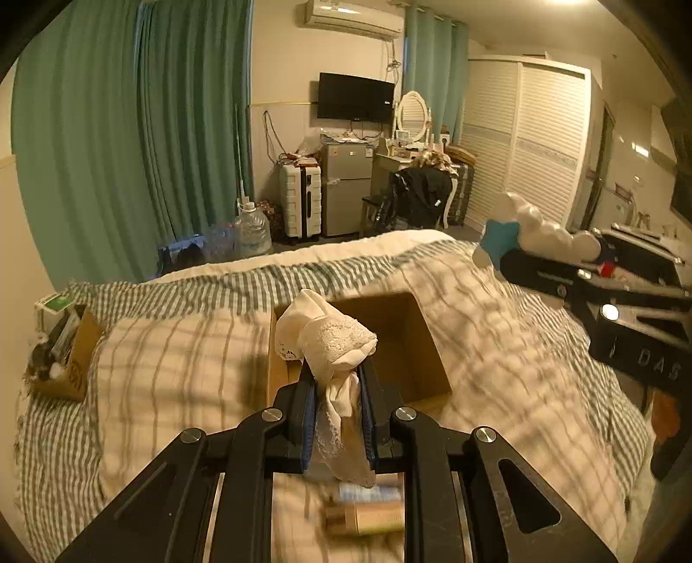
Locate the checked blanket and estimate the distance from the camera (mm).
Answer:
(182, 373), 331 mm

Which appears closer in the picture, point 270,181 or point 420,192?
point 420,192

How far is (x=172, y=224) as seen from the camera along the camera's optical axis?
6.479ft

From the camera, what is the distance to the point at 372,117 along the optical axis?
6.580ft

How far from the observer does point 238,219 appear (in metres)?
1.604

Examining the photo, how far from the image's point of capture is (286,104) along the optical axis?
1.754 m

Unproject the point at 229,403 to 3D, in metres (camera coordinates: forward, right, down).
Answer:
(0.323, -0.146, 0.146)

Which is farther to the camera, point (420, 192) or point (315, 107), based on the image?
point (315, 107)

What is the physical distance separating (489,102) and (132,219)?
3317 millimetres

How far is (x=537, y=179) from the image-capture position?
1729mm

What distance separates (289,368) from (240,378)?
87mm

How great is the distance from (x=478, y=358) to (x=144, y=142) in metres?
2.410

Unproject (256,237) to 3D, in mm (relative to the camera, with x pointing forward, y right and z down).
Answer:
(1703, -529, -396)

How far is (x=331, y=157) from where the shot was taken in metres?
1.829

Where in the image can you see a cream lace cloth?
(333, 338)

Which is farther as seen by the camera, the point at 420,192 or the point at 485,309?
the point at 420,192

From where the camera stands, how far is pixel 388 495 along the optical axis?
23.6 centimetres

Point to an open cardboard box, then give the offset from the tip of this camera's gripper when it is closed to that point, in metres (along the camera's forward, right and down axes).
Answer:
(415, 347), offset (0.265, 0.125, 0.044)

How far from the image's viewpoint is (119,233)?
1.132m

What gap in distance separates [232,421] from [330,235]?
2.022 meters
